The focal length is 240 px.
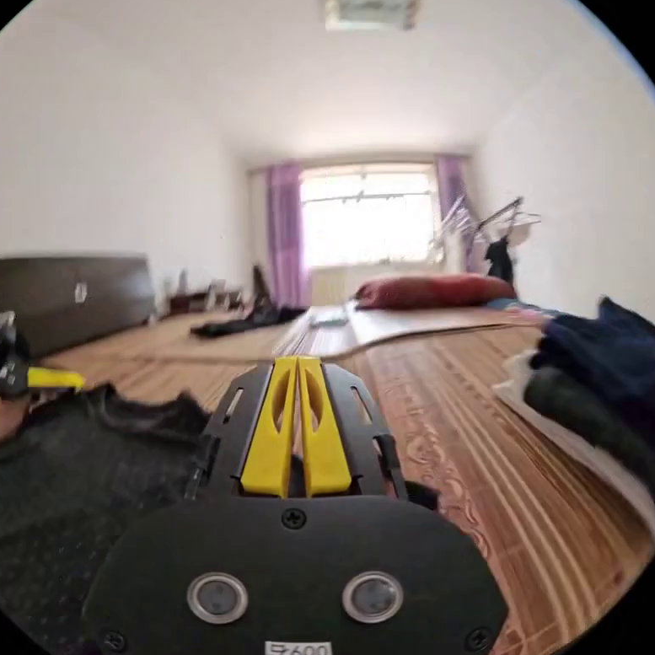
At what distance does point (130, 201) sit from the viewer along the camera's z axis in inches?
56.67

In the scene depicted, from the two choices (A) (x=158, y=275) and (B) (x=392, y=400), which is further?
(A) (x=158, y=275)

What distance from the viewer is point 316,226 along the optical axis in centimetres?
411.0

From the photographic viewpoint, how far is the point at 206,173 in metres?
2.544

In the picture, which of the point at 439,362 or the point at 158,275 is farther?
the point at 158,275

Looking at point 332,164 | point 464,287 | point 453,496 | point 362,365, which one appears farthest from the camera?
point 332,164

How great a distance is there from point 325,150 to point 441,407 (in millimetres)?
4489

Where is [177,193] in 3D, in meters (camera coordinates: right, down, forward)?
(-1.625, -1.508, 2.047)

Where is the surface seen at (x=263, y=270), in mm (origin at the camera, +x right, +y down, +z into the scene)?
(-1160, -1054, 4146)

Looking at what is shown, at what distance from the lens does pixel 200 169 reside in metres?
2.388

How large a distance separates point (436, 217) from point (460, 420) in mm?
4605

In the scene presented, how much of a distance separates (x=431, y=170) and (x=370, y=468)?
5.125 metres

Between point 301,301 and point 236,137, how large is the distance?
289.6 cm

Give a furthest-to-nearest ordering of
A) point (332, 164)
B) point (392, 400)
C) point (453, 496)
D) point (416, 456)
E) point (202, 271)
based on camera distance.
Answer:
point (332, 164), point (202, 271), point (392, 400), point (416, 456), point (453, 496)

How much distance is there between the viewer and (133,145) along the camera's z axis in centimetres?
130.3

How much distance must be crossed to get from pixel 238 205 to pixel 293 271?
148.9cm

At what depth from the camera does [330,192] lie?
3.993 m

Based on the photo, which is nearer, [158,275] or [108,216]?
[108,216]

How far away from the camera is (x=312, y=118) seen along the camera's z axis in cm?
256.5

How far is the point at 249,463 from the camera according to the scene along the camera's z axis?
0.201 feet

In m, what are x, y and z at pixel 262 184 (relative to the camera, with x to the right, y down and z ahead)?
(-1.145, -2.660, 3.819)

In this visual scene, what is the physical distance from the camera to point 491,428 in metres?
0.230

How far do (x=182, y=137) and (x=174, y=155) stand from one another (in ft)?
1.123
